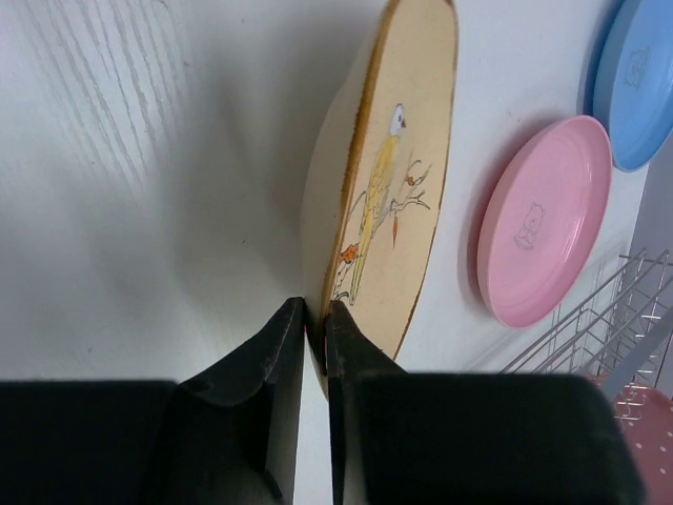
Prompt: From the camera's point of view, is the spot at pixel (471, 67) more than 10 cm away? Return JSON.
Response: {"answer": true}

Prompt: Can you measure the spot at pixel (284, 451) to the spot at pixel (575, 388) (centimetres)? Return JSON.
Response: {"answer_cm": 7.7}

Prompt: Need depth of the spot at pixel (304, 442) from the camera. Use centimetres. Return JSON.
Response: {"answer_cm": 29.0}

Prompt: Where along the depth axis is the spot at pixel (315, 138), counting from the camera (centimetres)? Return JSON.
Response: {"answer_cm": 21.5}

